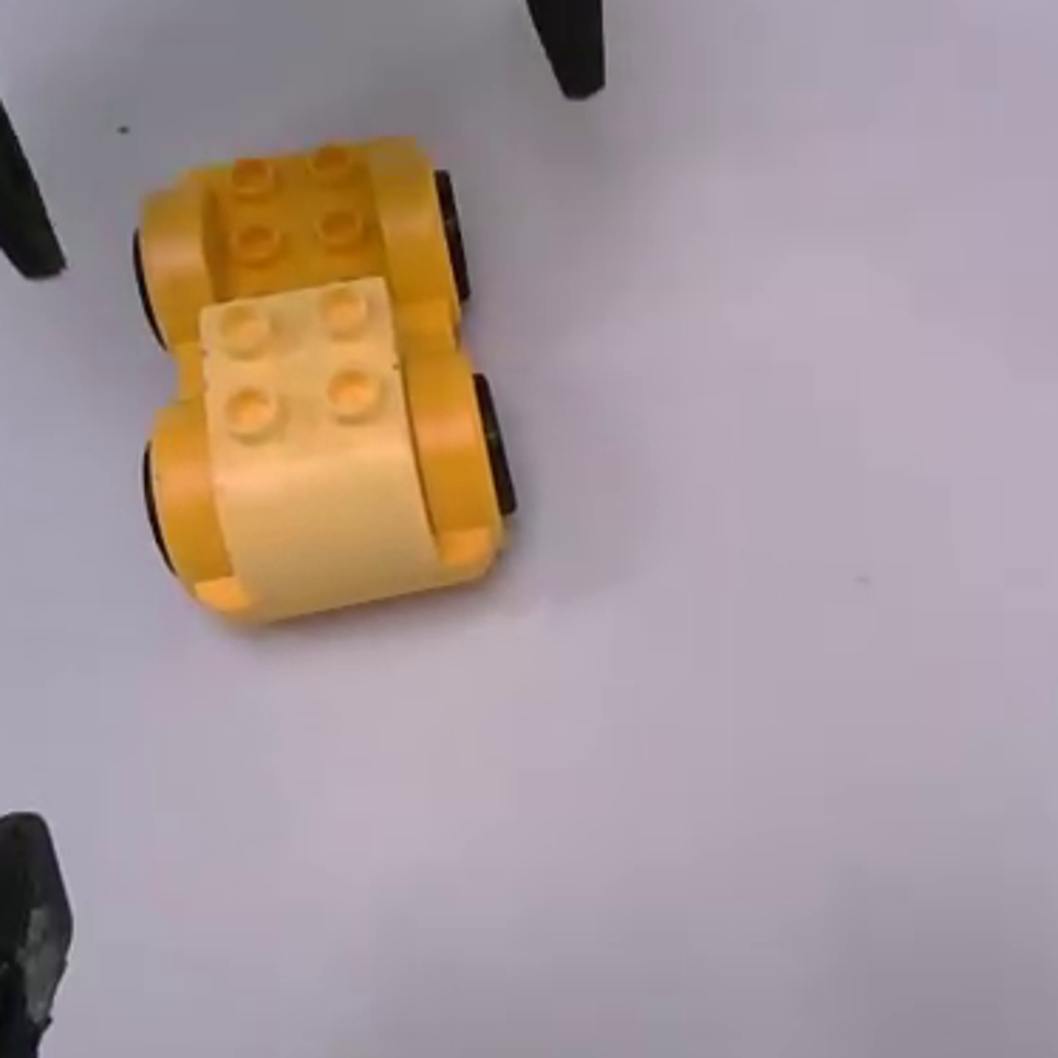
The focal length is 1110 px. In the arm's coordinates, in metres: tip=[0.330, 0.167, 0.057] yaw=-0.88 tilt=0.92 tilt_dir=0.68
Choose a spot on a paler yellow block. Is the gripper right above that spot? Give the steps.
Paler yellow block: pixel (323, 465)
Spot straight below the gripper: (597, 945)
Gap right in the image ≈ -0.043 m
Gap up in the image ≈ 0.068 m
Image right, in the arm's axes = (cos(yaw), sin(yaw)) = (cos(-0.88), sin(-0.88)) = (0.637, -0.771)
Image up, in the arm's axes = (-sin(yaw), cos(yaw)) = (0.771, 0.637)
Move = gap right * image right + gap up * image up = -0.043 * (0.637, -0.771) + 0.068 * (0.771, 0.637) = (0.025, 0.076) m
New position = tip + move = (0.330, 0.167) + (0.025, 0.076) = (0.355, 0.243) m
Length of the move = sqrt(0.025^2 + 0.076^2) = 0.080 m
Lined up (within 0.02 m)? 0.080 >= 0.02, so no
